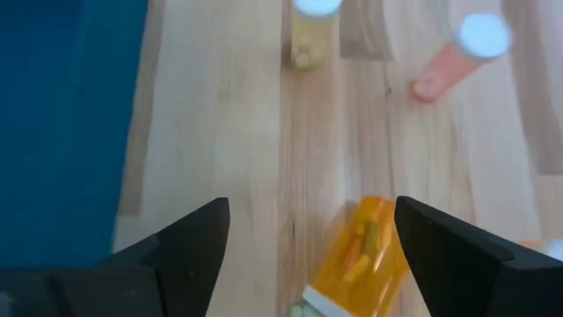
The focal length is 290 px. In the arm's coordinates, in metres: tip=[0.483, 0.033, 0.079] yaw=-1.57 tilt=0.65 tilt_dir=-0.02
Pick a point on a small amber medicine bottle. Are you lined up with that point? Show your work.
Small amber medicine bottle: at (365, 254)
Where the gripper would land, going straight down: (298, 223)
Offset right in the image ≈ 0.035 m
Offset up in the image ≈ -0.019 m
Image right, in the arm's axes = (cos(yaw), sin(yaw)) = (cos(-1.57), sin(-1.57)) = (0.001, -1.000)
Image up, in the arm's axes = (-sin(yaw), cos(yaw)) = (1.000, 0.001)
Move = offset right × image right + offset up × image up = 0.035 × (0.001, -1.000) + (-0.019) × (1.000, 0.001) = (-0.019, -0.035) m
New position = tip + move = (0.483, 0.033) + (-0.019, -0.035) = (0.464, -0.002) m
Distance to move = √((-0.019)² + (-0.035)²) = 0.040 m
Lined up (within 0.02 m)? 0.040 ≥ 0.02, so no
